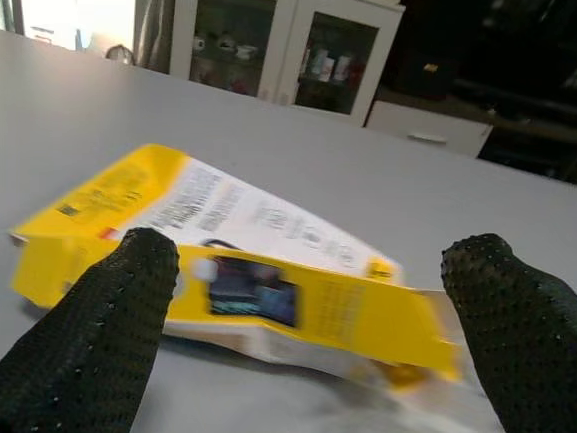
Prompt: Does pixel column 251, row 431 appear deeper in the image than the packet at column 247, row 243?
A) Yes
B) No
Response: B

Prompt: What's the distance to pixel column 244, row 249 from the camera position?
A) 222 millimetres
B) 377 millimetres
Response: A

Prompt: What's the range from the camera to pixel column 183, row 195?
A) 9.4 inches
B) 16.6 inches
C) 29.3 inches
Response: A

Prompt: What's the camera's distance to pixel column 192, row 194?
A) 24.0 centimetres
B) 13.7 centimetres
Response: A

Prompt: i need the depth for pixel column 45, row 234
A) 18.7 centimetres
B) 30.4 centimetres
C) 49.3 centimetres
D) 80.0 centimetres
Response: A

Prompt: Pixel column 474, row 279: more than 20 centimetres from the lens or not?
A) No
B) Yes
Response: A

